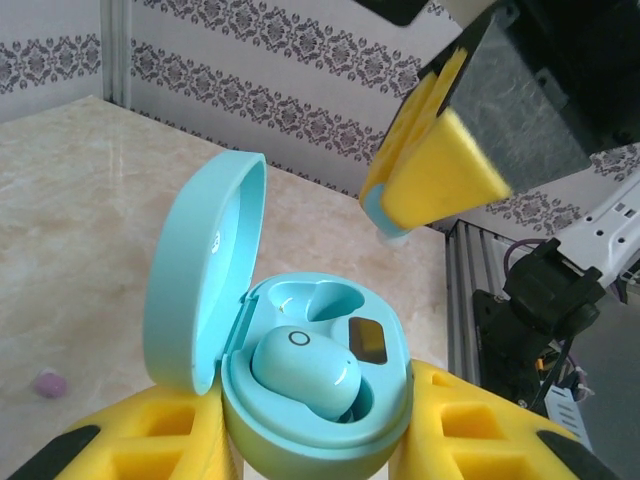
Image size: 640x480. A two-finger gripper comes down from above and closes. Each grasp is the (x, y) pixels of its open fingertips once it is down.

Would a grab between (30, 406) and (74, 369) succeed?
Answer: Yes

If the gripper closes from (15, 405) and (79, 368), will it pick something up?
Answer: Yes

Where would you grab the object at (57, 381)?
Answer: [[19, 409], [78, 365]]

